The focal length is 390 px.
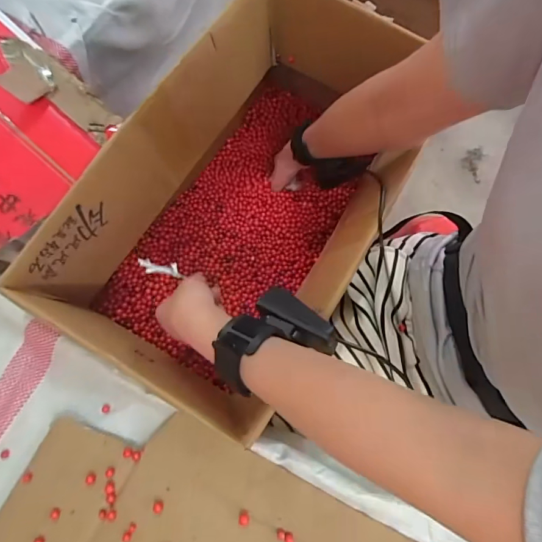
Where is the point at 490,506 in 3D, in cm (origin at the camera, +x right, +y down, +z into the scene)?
(9.6, 10.2, 17.5)

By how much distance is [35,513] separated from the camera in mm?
368

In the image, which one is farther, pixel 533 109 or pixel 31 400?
pixel 31 400

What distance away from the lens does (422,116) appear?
28.5 cm

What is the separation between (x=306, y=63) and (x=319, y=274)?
30.0 centimetres

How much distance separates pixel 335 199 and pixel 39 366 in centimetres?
41.8

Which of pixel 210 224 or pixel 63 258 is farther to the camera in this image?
pixel 210 224

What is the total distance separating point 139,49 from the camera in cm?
59.3

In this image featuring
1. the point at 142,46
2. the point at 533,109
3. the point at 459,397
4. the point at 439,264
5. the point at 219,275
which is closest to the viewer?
the point at 533,109

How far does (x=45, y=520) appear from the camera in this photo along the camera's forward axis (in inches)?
14.40

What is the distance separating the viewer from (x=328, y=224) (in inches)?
22.88

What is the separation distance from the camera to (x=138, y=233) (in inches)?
18.46

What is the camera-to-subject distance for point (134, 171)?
422 mm

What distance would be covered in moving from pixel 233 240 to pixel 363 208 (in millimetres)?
210

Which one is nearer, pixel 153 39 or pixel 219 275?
pixel 219 275

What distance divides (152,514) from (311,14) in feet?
1.833

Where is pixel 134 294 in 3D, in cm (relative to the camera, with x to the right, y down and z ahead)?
(-16.7, 2.6, 49.5)

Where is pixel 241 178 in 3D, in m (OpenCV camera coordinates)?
(-0.043, -0.140, 0.585)

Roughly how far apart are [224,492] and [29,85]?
0.439m

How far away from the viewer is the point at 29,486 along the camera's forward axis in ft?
1.228

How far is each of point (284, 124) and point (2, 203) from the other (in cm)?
39.4

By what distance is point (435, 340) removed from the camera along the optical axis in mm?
360

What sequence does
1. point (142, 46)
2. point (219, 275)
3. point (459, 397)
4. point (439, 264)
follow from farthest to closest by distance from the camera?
1. point (142, 46)
2. point (219, 275)
3. point (439, 264)
4. point (459, 397)
